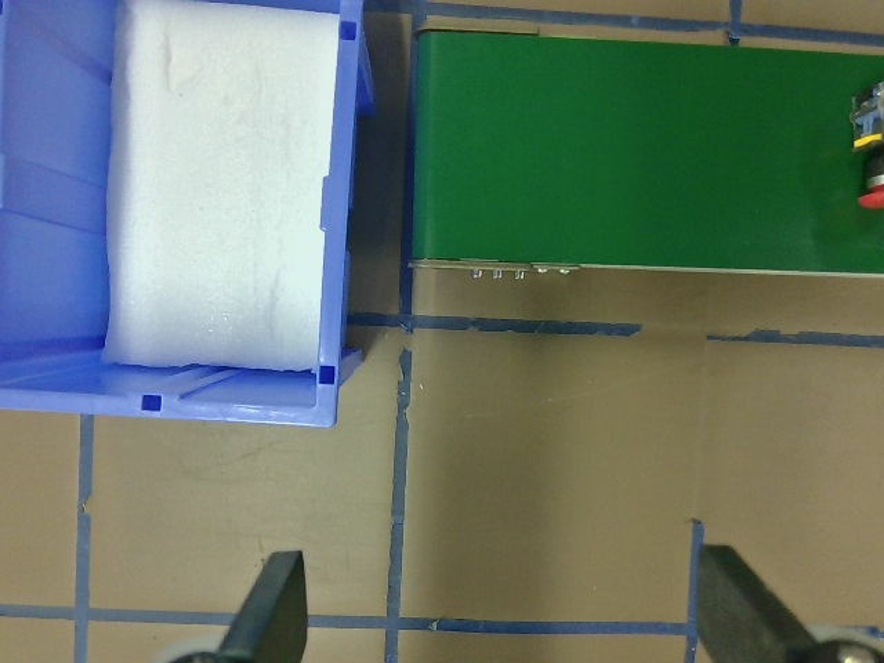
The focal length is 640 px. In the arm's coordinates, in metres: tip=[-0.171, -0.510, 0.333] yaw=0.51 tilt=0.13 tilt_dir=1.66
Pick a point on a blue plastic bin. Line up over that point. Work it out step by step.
Blue plastic bin: pixel (57, 42)
Spot straight below the gripper: (443, 410)
Error right in the image ≈ -0.233 m
Error up in the image ≈ 0.241 m
Image right, in the arm's axes = (cos(yaw), sin(yaw)) = (cos(0.51), sin(0.51)) = (0.873, 0.488)
Image up, in the arm's axes = (-sin(yaw), cos(yaw)) = (-0.488, 0.873)
Move = error right × image right + error up × image up = -0.233 × (0.873, 0.488) + 0.241 × (-0.488, 0.873) = (-0.321, 0.097) m
Goal = tip + move = (-0.171, -0.510) + (-0.321, 0.097) = (-0.492, -0.413) m
Distance to move = √((-0.321)² + 0.097²) = 0.335 m
Lined up already (within 0.02 m)? 0.335 ≥ 0.02, so no
